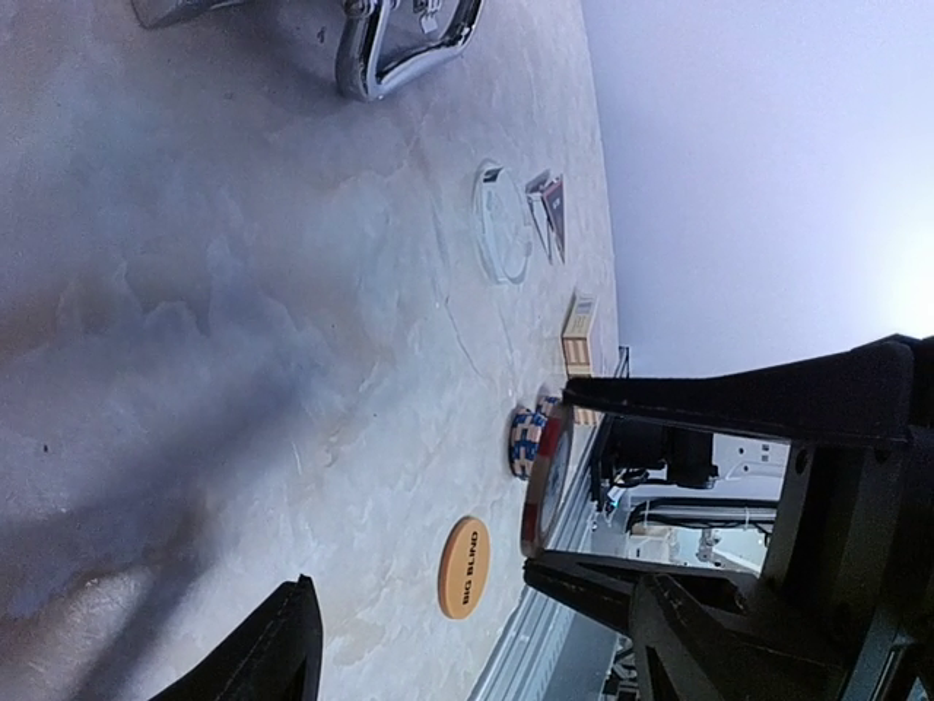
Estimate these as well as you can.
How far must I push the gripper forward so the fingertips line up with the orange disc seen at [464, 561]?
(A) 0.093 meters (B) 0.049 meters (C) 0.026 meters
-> A
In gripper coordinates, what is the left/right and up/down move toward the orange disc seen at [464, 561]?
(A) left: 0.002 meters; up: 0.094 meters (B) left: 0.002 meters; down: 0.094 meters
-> B
